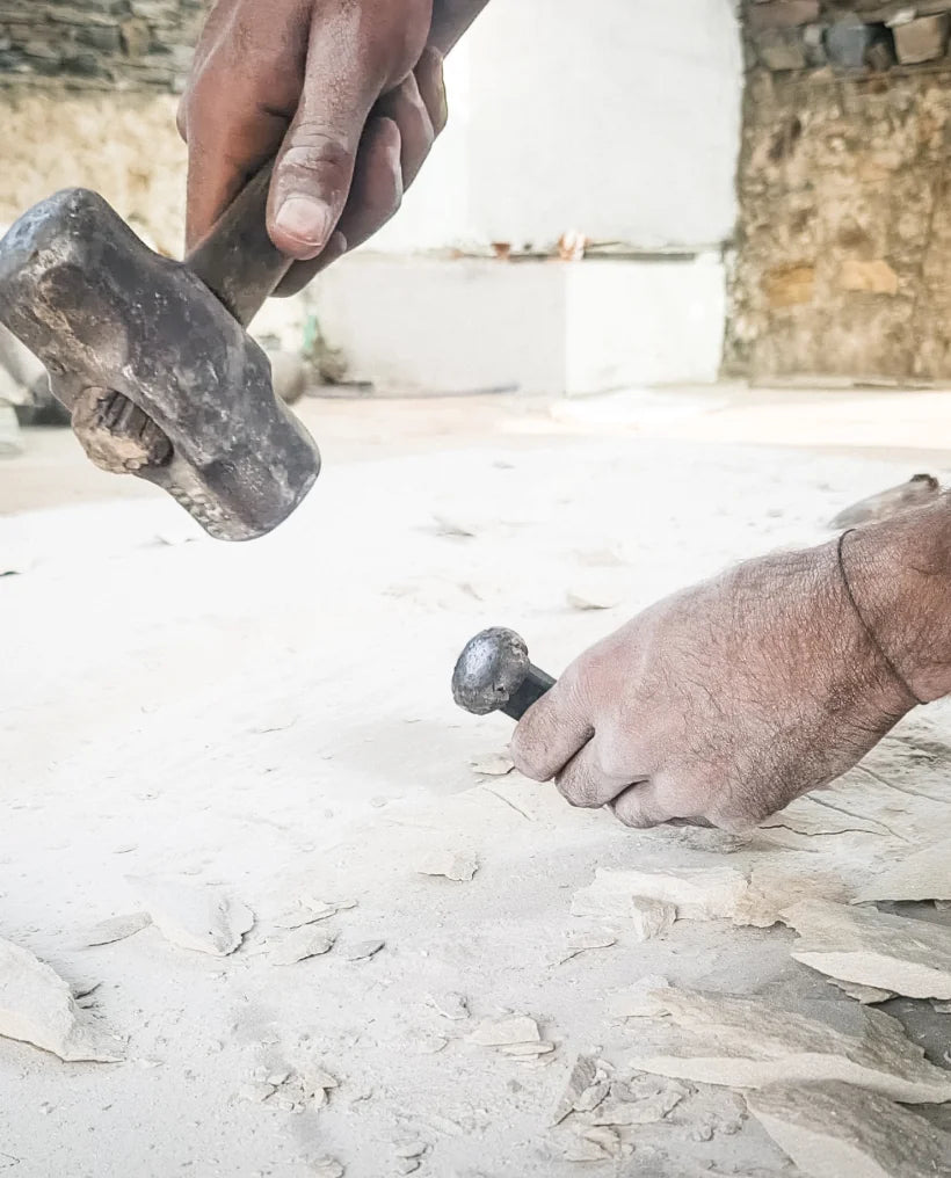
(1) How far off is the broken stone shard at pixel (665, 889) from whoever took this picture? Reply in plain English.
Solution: Approximately 114.6 cm.
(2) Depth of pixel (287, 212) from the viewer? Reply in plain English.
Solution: Its depth is about 112.9 cm.
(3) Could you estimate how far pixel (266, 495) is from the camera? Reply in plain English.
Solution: Somewhere near 116.1 cm.
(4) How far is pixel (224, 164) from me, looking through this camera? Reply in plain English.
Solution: The depth is 129.1 cm.
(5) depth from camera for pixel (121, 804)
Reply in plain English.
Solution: Roughly 129.6 cm from the viewpoint.
